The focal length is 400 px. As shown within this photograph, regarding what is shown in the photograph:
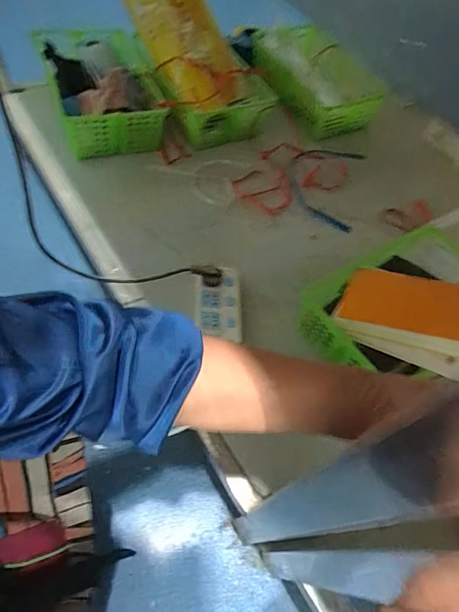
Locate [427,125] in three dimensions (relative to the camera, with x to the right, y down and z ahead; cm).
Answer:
(51.1, -46.4, 102.4)

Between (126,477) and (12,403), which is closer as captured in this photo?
(12,403)

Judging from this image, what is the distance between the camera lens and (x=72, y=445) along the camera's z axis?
18.11 inches

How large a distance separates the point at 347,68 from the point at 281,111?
310 millimetres

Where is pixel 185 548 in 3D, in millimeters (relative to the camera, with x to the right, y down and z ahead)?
(-72, 390, 640)

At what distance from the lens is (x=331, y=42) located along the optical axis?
104.8 centimetres

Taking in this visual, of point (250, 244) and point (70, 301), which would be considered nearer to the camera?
point (70, 301)

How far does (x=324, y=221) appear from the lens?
2.816 feet

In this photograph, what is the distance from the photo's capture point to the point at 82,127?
760mm

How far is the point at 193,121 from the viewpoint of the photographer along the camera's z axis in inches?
32.39

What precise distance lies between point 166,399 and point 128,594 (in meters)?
0.486

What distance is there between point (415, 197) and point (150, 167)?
607mm

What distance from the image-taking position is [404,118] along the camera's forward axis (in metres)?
0.992

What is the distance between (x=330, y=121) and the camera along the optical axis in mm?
985

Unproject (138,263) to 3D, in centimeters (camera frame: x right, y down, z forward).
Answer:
(-18.1, -8.5, 78.7)

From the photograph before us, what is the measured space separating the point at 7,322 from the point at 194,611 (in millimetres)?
572

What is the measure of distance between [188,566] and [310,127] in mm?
958

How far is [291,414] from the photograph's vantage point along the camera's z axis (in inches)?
12.36

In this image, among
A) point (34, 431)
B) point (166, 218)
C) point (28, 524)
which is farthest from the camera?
point (166, 218)

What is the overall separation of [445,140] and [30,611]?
127.1 centimetres

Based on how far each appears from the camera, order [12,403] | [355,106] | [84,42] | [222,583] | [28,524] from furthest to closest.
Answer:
1. [355,106]
2. [84,42]
3. [222,583]
4. [28,524]
5. [12,403]

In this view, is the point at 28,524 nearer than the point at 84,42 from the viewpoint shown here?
Yes

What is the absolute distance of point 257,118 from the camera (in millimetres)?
892
